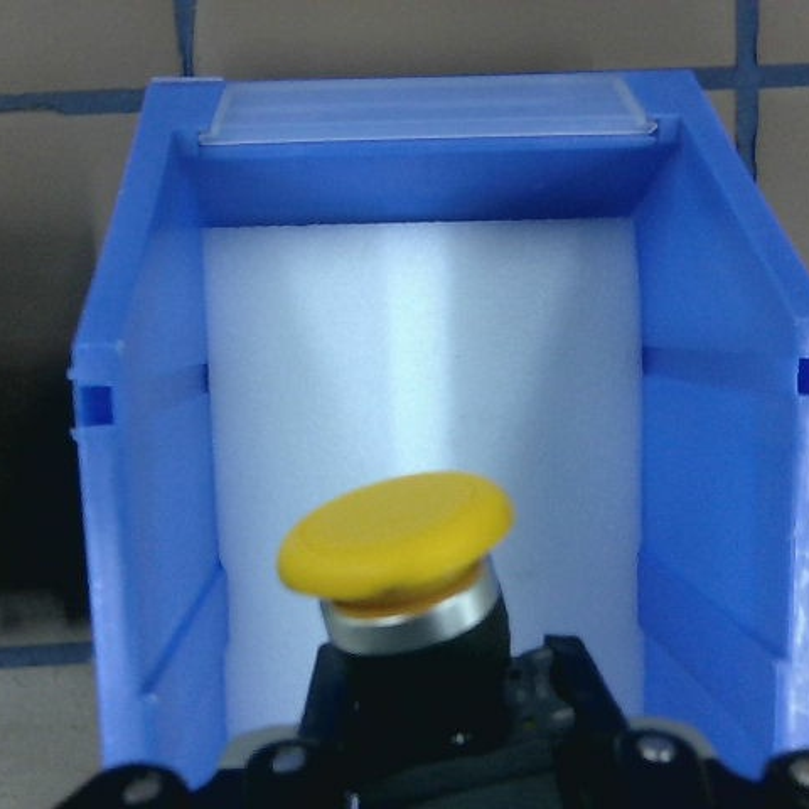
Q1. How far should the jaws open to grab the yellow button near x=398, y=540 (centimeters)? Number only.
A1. 4.4

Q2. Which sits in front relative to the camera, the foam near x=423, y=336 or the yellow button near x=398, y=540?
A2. yellow button

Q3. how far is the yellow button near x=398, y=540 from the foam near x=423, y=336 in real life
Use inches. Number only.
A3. 7.2

